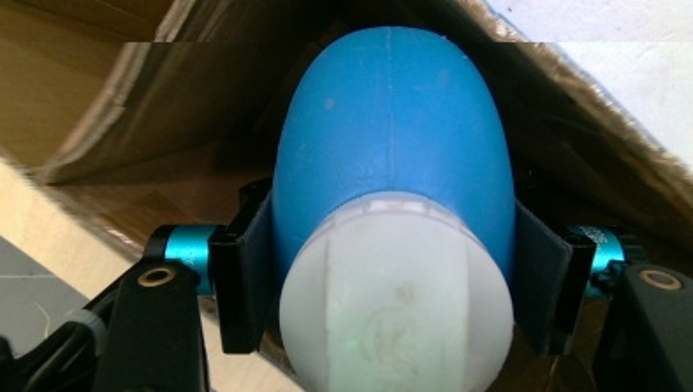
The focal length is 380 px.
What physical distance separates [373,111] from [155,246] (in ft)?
0.175

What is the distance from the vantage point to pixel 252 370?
32.7cm

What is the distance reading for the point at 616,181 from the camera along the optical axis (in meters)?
0.107

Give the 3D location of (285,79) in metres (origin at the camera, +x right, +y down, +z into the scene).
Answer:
(-0.037, -0.071, 0.234)

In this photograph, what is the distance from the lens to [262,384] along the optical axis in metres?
0.329

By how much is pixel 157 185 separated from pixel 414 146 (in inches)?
3.40

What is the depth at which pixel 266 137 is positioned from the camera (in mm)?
248

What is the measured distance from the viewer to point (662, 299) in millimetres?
62

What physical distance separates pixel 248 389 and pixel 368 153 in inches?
12.70

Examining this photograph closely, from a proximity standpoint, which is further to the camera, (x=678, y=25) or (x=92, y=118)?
(x=678, y=25)

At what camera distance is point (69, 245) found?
30.5 centimetres

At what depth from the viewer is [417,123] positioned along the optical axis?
0.261ft

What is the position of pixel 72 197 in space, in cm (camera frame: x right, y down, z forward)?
(-6.5, 0.0, 9.1)

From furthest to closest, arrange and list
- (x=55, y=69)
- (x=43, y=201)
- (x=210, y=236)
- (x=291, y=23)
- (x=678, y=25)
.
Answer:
1. (x=43, y=201)
2. (x=678, y=25)
3. (x=291, y=23)
4. (x=55, y=69)
5. (x=210, y=236)

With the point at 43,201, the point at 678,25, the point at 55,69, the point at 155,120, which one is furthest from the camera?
the point at 43,201

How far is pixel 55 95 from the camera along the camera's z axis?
4.77 inches

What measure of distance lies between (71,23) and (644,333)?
235 millimetres

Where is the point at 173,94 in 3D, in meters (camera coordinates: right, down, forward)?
(-0.049, -0.029, 0.107)

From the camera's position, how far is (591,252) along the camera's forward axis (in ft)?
0.237

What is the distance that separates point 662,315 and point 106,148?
0.118 meters

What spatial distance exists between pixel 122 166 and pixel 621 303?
0.126m

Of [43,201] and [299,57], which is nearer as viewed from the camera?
[299,57]

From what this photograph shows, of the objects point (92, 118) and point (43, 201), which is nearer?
point (92, 118)
